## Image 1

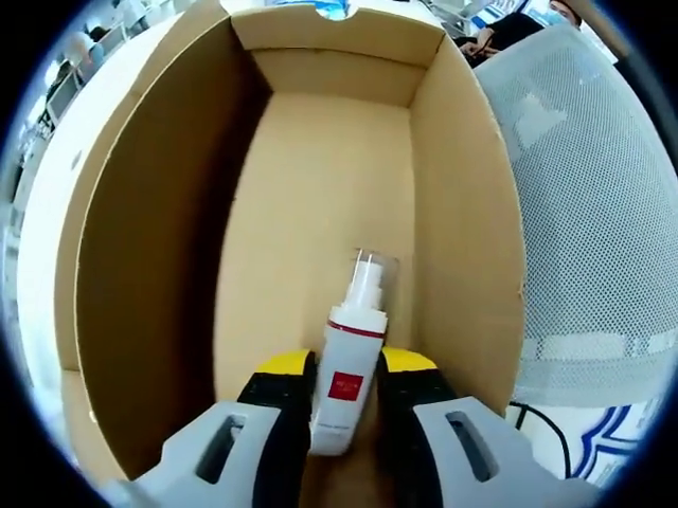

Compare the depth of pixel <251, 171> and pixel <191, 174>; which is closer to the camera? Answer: The nearer one is pixel <191, 174>.
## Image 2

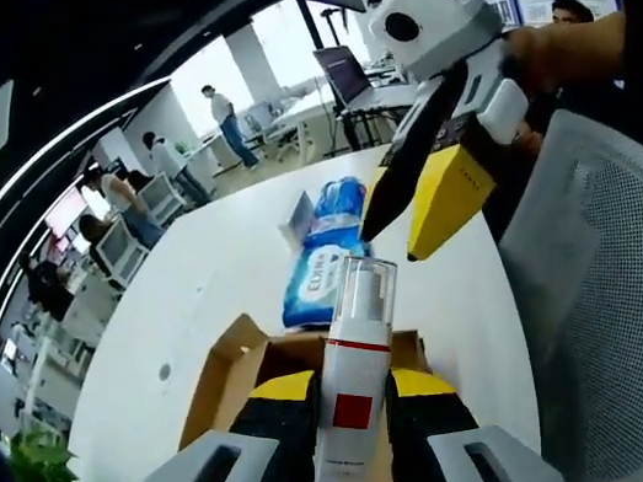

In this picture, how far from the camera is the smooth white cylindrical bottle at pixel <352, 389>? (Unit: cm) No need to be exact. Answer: 9 centimetres.
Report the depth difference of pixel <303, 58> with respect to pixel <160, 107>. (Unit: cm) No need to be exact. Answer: My estimate is -68 centimetres.
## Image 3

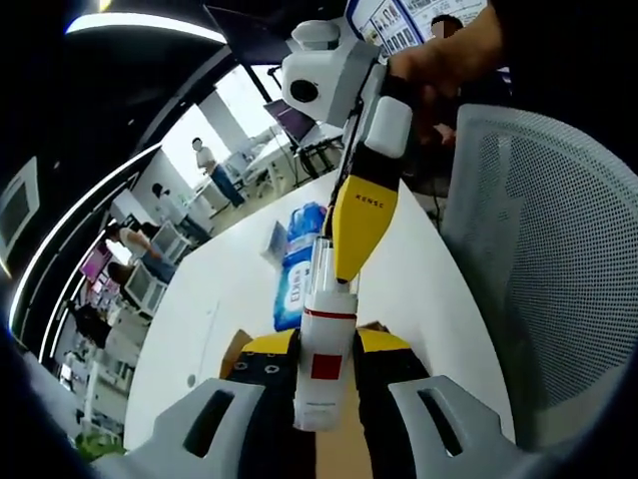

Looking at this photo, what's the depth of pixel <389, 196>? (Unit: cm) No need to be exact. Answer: Estimated at 10 centimetres.
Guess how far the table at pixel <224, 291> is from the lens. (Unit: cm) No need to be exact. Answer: Roughly 56 centimetres.
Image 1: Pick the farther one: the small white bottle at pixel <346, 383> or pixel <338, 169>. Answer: I'd go with pixel <338, 169>.
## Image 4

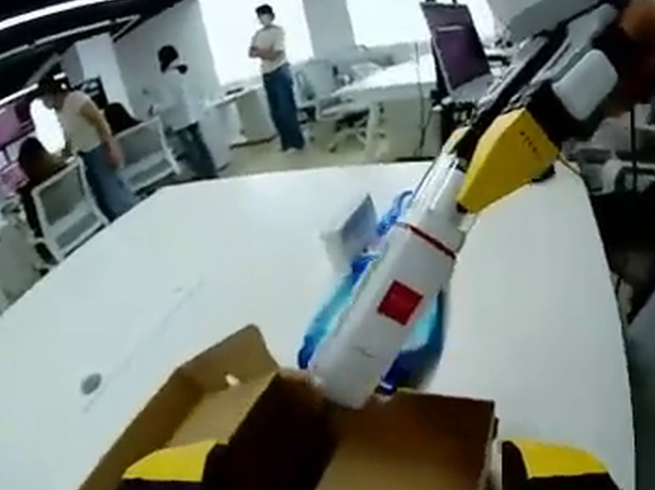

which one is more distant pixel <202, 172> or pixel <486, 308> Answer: It would be pixel <202, 172>.
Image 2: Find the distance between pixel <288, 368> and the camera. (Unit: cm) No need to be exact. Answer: About 26 centimetres.
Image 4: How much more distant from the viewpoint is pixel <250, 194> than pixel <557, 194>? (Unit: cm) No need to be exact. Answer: Around 33 centimetres, I think.
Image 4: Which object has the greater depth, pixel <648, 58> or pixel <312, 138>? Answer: I'd go with pixel <312, 138>.
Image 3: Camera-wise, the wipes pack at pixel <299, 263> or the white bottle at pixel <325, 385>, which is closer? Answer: the white bottle
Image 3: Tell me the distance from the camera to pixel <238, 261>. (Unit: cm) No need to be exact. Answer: 65 centimetres.
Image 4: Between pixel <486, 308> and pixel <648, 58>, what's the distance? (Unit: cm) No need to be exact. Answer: 30 centimetres or so.
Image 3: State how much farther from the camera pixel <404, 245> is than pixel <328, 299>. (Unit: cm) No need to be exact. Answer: 25 centimetres farther.
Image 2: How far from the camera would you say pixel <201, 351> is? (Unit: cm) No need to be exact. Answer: About 41 centimetres from the camera.
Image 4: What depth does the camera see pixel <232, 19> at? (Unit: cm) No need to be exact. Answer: Approximately 487 centimetres.
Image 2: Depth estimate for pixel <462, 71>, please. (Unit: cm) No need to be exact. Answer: About 12 centimetres.
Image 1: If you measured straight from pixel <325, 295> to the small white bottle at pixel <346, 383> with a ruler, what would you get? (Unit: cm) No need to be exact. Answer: Roughly 5 centimetres in a straight line.
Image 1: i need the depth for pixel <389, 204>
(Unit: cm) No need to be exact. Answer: The camera is 14 centimetres from pixel <389, 204>.
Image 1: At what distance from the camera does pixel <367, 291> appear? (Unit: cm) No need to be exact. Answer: 11 centimetres, roughly.
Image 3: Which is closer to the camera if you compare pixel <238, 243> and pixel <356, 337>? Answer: Should be pixel <356, 337>.
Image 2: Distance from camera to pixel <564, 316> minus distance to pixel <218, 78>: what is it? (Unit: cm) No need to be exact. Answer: Just about -396 centimetres.
